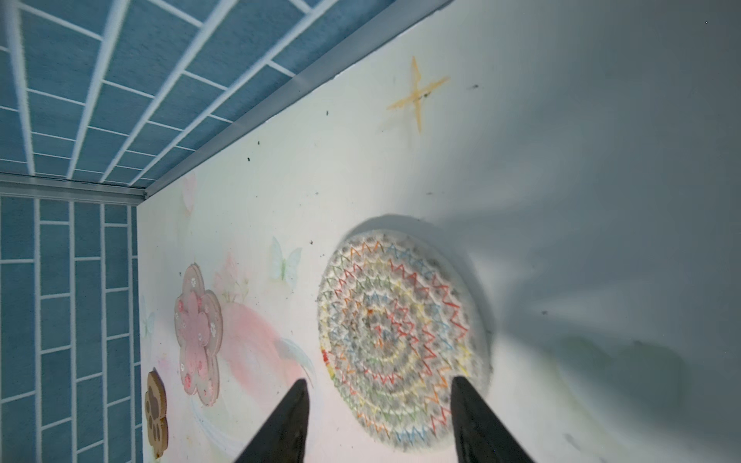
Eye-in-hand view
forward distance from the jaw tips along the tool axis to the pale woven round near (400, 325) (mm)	43
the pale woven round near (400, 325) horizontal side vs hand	right
